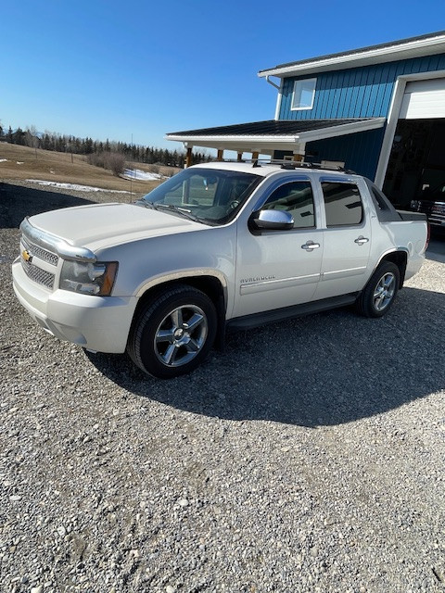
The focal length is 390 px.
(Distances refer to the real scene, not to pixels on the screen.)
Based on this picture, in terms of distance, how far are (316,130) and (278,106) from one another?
704 centimetres

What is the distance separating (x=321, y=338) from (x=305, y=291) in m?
0.72

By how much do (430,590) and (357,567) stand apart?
1.15 ft

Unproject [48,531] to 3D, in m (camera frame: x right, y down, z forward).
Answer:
(-0.90, 1.22, 2.02)

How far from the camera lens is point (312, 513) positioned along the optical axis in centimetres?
232

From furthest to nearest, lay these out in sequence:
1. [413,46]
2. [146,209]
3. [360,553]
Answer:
[413,46] > [146,209] > [360,553]

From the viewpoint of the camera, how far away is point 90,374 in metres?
3.45

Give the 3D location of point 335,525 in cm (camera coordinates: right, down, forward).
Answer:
(65, 132, 226)

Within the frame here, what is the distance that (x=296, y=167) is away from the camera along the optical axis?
4.45m

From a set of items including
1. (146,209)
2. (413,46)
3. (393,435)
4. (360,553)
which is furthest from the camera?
(413,46)

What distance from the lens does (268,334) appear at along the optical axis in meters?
4.63

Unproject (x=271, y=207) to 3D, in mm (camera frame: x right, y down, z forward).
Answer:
(486, -893, 3906)

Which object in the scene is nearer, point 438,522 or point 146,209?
point 438,522

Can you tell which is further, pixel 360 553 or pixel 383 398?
pixel 383 398

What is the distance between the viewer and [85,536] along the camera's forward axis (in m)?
2.02

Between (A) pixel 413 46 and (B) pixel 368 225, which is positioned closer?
(B) pixel 368 225

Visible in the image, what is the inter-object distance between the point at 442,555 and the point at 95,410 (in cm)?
240

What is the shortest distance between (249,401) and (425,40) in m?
10.6

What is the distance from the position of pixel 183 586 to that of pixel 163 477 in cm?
69

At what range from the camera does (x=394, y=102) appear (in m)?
11.2

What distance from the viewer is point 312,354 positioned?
4.29 meters

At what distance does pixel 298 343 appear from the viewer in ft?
14.8

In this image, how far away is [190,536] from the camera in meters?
2.08
